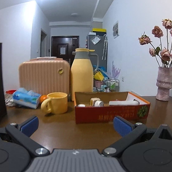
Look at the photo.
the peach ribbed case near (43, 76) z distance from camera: 0.624 meters
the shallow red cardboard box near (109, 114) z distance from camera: 0.434 meters
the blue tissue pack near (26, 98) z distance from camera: 0.517 meters
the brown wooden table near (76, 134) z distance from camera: 0.360 meters
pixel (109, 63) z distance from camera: 2.947 meters
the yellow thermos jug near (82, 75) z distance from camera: 0.655 meters
